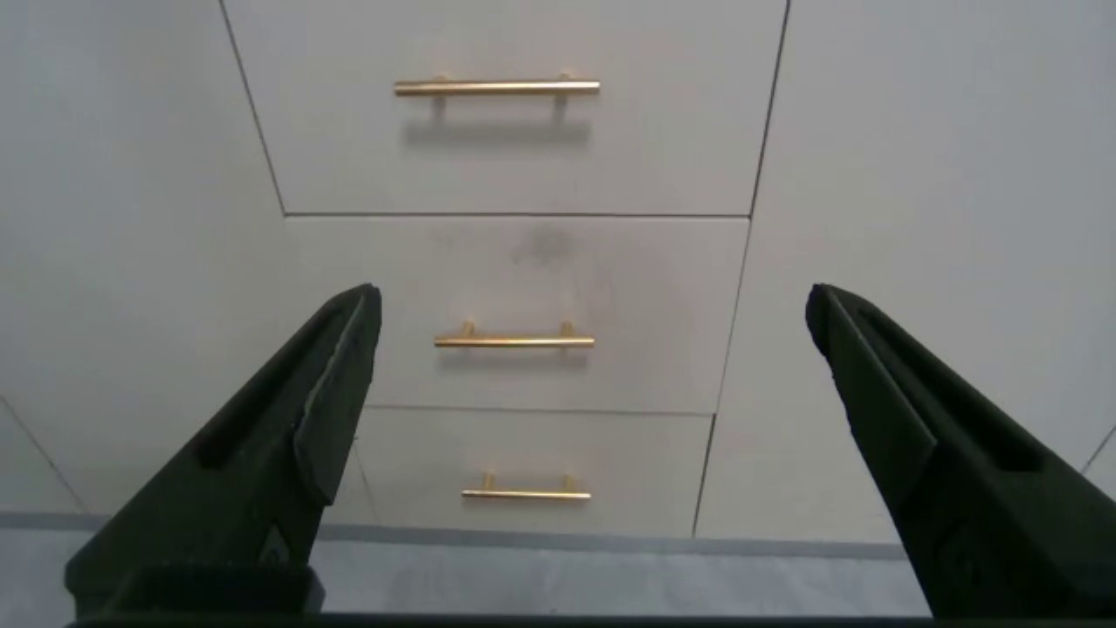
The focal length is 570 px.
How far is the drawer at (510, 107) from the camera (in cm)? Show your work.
True size ~ 41.5 cm
Opposite edges: (257, 107), (766, 107)
Size in pixels = 766 - 257 = 509 px
Distance from the camera = focal length * true size / size in pixels = 570 * 41.5 / 509 = 46.5 cm
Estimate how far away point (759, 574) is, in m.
0.747
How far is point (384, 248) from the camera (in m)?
0.540
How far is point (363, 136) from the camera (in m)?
0.477
